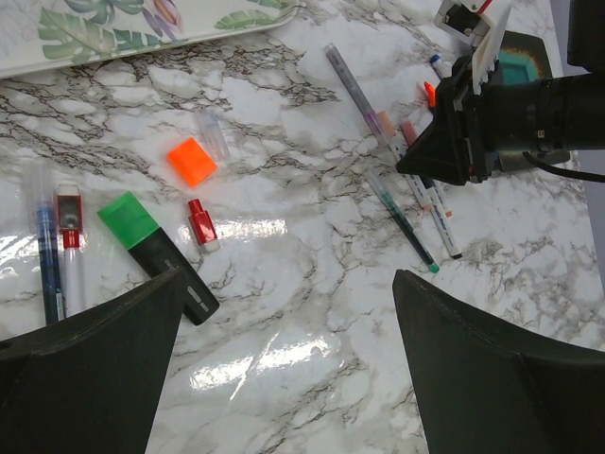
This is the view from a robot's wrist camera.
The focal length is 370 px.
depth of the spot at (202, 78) roughly 305 millimeters
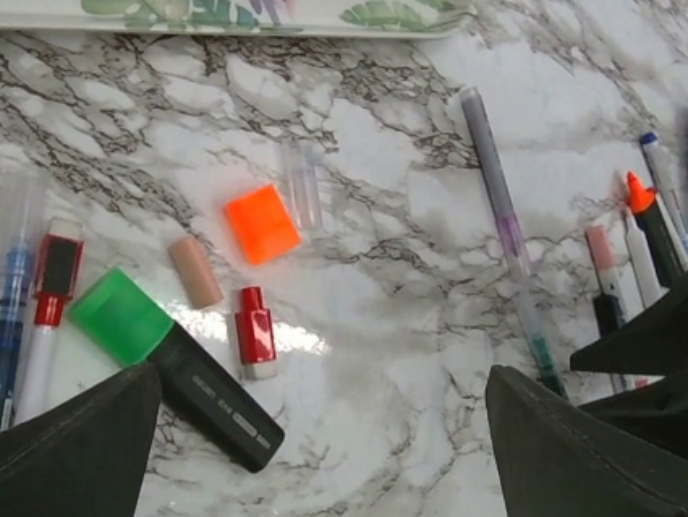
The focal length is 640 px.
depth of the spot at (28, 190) roughly 239 millimeters
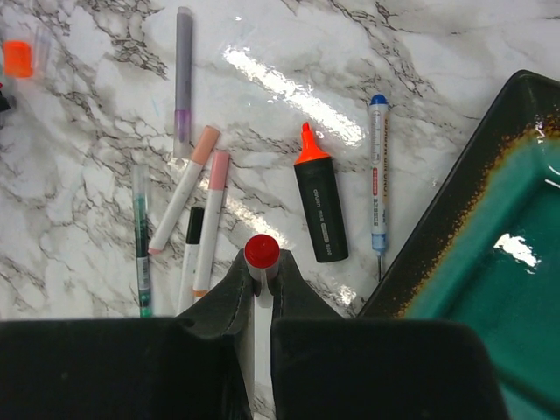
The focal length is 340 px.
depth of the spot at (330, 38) roughly 241 millimeters
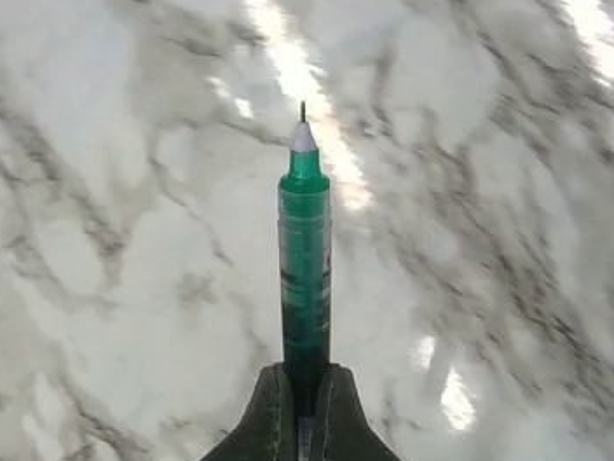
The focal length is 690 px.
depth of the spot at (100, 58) roughly 272 millimeters
